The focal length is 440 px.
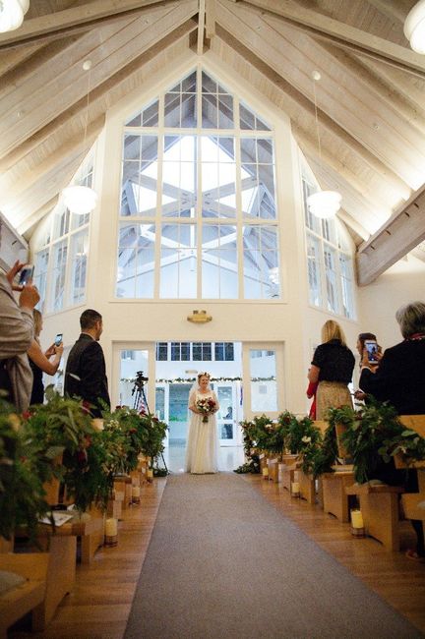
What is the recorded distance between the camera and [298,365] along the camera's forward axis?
8023mm

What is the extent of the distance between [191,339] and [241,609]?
648cm

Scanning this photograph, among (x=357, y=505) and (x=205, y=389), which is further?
(x=205, y=389)

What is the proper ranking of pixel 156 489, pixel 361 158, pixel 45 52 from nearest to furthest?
pixel 156 489, pixel 45 52, pixel 361 158

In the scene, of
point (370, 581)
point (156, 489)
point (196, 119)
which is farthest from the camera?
point (196, 119)

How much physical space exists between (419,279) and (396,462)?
8.66 m

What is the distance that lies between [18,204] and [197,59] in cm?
477

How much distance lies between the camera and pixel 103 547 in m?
2.57

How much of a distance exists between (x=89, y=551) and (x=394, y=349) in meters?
1.91

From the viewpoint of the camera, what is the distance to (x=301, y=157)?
30.9ft

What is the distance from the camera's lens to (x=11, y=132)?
21.2ft

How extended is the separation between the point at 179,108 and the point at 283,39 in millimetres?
2941

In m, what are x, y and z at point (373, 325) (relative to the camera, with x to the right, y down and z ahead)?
(3.56, 0.14, 9.75)

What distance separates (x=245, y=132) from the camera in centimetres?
925

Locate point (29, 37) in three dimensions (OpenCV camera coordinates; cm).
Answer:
(-205, -315, 491)

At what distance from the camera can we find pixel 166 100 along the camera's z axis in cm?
923

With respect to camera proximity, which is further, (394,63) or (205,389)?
(205,389)

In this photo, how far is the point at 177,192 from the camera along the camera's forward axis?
8836 millimetres

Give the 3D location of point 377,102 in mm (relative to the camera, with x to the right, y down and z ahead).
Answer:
(2417, -3182, 6453)

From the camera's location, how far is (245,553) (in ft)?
7.71

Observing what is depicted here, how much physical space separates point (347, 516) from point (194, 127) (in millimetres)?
8451

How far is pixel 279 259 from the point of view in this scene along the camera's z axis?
8.55 m

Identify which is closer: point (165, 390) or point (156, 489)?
point (156, 489)
